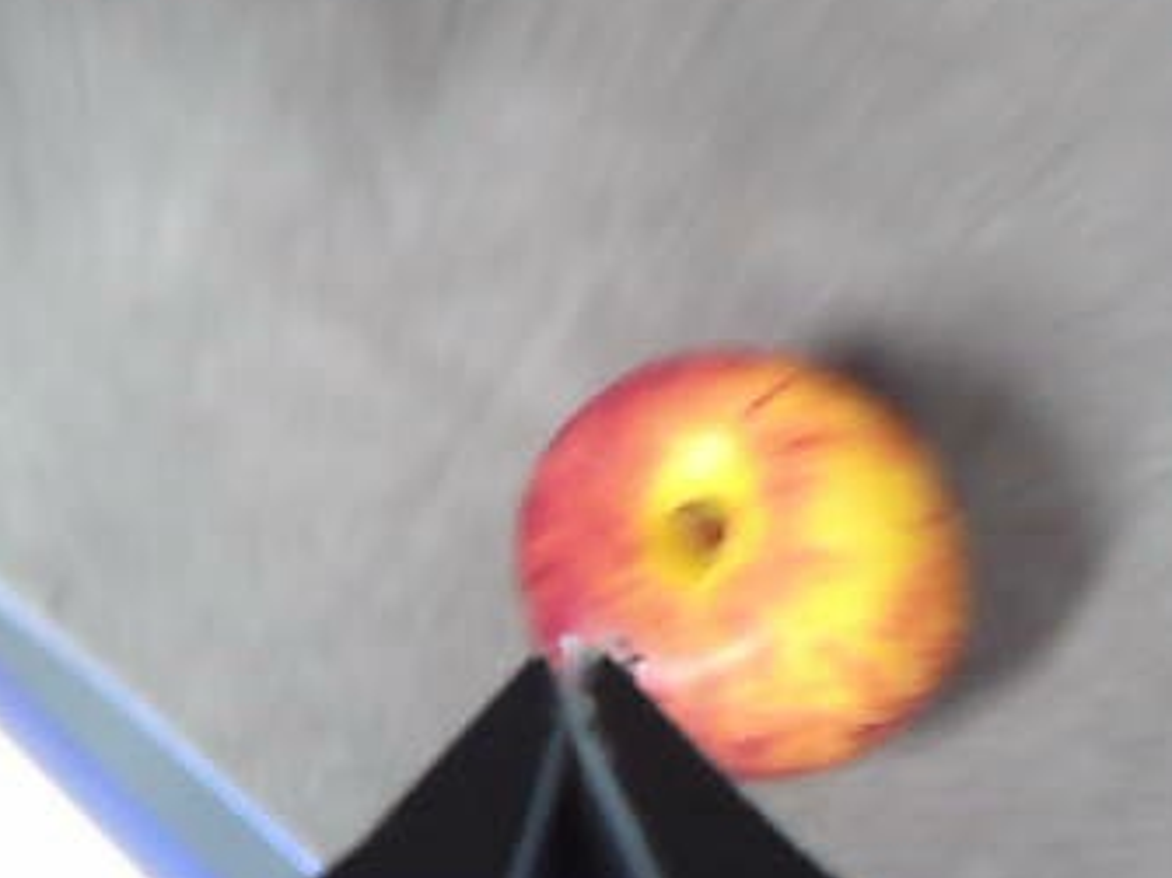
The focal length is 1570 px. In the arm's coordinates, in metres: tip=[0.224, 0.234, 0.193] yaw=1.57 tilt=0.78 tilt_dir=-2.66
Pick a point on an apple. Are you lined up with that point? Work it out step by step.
Apple: pixel (750, 554)
Spot straight below the gripper: (971, 799)
Gap right in the picture ≈ -0.021 m
Gap up in the picture ≈ 0.035 m
Picture right, in the arm's axes = (cos(yaw), sin(yaw)) = (cos(1.57), sin(1.57)) = (0.001, 1.000)
Picture up, in the arm's axes = (-sin(yaw), cos(yaw)) = (-1.000, 0.001)
Move = gap right * picture right + gap up * picture up = -0.021 * (0.001, 1.000) + 0.035 * (-1.000, 0.001) = (-0.035, -0.021) m
Goal = tip + move = (0.224, 0.234) + (-0.035, -0.021) = (0.189, 0.213) m
Length of the move = sqrt((-0.035)^2 + (-0.021)^2) = 0.041 m
Lined up (within 0.02 m)? 0.041 >= 0.02, so no
